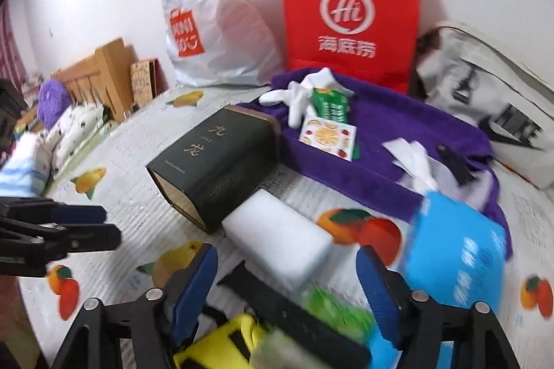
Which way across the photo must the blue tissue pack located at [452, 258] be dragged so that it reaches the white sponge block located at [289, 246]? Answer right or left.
left
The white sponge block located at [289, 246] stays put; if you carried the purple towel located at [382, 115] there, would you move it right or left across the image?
left
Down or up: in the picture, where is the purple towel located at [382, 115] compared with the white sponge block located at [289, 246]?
up
